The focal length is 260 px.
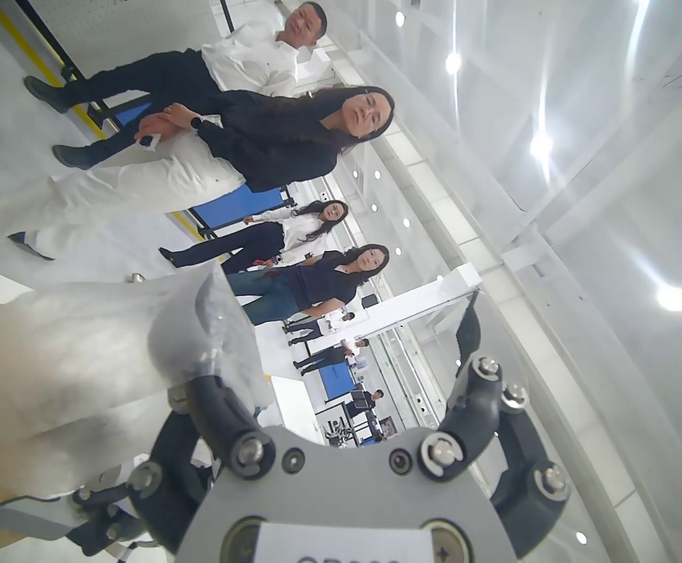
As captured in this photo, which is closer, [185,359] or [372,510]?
[372,510]

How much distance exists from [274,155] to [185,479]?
1.079 m

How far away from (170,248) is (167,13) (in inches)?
63.91

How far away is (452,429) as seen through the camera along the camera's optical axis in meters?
0.064

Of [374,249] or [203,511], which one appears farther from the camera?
[374,249]

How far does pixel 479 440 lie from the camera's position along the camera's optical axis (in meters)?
0.062

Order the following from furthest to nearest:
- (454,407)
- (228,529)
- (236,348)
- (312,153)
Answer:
(312,153) > (236,348) > (454,407) > (228,529)

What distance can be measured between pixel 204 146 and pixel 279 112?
0.308 meters

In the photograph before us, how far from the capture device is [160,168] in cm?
90.5

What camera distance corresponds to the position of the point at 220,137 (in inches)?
35.93

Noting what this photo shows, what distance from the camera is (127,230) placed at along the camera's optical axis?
5.696 ft

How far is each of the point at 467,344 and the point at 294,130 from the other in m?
1.068

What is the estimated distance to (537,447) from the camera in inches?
2.56

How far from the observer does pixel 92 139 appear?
5.213 feet

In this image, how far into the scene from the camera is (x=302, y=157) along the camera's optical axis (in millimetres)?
1002

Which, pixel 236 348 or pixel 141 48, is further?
pixel 141 48

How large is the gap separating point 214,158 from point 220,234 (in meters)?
2.364

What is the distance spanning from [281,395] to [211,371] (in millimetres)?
1688

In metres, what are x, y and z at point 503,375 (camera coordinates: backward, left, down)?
(-0.079, -0.050, 0.030)

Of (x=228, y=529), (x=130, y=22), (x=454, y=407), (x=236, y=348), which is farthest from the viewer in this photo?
(x=130, y=22)

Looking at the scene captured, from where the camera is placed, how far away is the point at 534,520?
0.052 meters

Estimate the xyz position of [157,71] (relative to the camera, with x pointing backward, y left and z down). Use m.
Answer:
(-1.191, 0.952, -1.060)

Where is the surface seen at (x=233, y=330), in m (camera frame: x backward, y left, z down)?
(-0.101, 0.045, 0.019)
